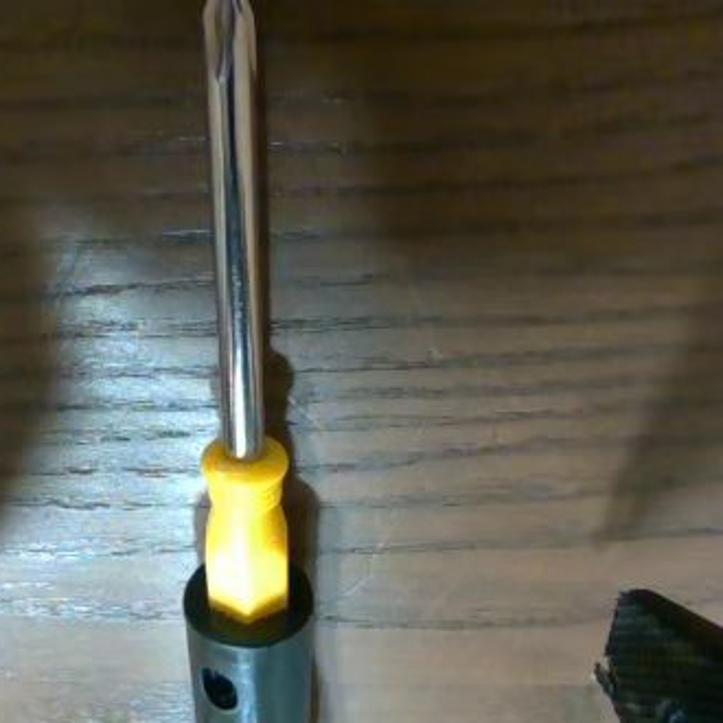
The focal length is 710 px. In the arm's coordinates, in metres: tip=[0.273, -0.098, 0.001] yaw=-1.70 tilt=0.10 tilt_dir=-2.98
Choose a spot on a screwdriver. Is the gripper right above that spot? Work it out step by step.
Screwdriver: at (250, 601)
Where the gripper would land: (259, 651)
Error right in the picture ≈ -0.001 m
Error up in the picture ≈ 0.008 m
Picture right, in the arm's axes = (cos(yaw), sin(yaw)) = (cos(-1.70), sin(-1.70)) = (-0.129, -0.992)
Picture up, in the arm's axes = (-sin(yaw), cos(yaw)) = (0.992, -0.129)
Move = error right × picture right + error up × picture up = -0.001 × (-0.129, -0.992) + 0.008 × (0.992, -0.129) = (0.008, 0.000) m
Goal = tip + move = (0.273, -0.098) + (0.008, 0.000) = (0.281, -0.098) m
Distance to move = √(0.008² + 0.000²) = 0.008 m
Lined up (within 0.02 m)? 0.008 < 0.02, so yes
